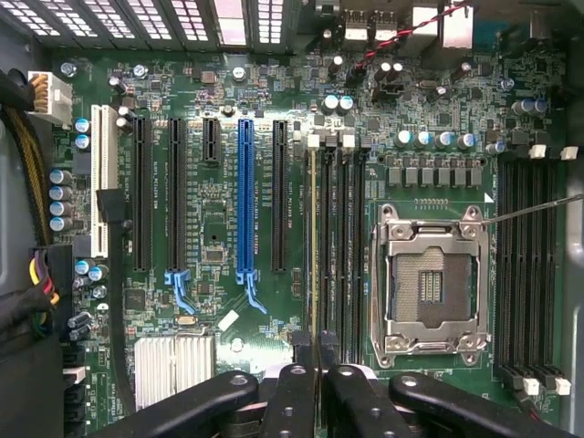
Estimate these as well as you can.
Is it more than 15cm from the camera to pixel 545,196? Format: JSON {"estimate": true}
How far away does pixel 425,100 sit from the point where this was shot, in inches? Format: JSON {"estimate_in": 8.9}
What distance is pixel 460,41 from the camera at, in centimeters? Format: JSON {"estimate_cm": 19.6}
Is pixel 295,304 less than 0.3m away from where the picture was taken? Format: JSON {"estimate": true}
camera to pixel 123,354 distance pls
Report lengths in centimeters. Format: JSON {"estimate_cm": 21.3}
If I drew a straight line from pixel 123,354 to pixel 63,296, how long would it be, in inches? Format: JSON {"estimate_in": 1.9}
